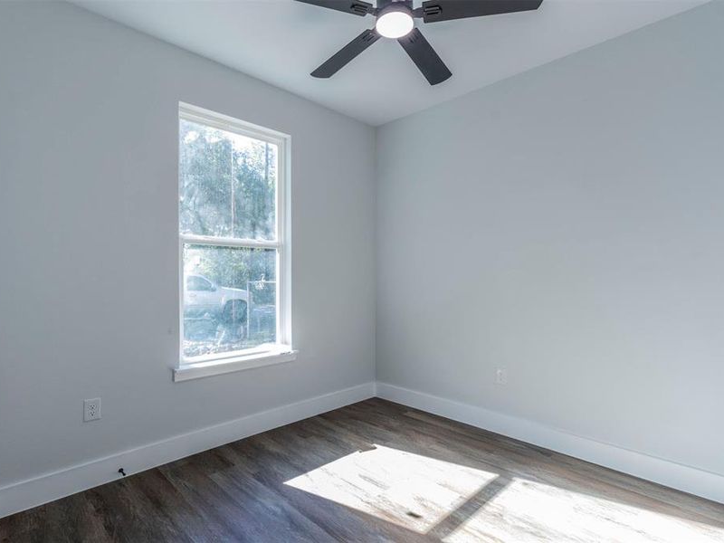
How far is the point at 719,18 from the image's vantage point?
215cm

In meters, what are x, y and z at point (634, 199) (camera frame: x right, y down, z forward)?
(1.69, -0.44, 2.44)

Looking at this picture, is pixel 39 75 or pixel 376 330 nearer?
pixel 39 75

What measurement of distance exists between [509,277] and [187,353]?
7.89 feet

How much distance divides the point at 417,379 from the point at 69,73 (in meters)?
3.31

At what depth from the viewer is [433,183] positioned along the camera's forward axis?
354cm

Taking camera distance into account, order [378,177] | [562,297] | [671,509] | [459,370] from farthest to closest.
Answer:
[378,177]
[459,370]
[562,297]
[671,509]

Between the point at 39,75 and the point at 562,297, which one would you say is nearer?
the point at 39,75

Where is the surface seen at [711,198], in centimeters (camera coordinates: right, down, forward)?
(194, -40, 218)

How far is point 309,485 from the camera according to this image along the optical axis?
7.53ft

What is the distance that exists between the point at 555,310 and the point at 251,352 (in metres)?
2.26

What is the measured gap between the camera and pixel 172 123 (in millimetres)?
2602

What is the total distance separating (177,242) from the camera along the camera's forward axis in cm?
262

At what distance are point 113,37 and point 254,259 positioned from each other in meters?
1.62

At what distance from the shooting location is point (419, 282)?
3.65m

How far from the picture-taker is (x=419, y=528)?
192 cm

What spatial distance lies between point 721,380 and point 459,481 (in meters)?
1.54

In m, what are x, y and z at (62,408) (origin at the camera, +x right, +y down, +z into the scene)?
(-1.63, 0.75, 2.18)

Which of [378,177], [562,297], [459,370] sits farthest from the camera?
[378,177]

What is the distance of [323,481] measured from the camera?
233 cm

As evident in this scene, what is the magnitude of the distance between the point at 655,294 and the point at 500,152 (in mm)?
1459

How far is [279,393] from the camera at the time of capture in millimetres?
3199

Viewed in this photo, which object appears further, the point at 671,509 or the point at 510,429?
the point at 510,429
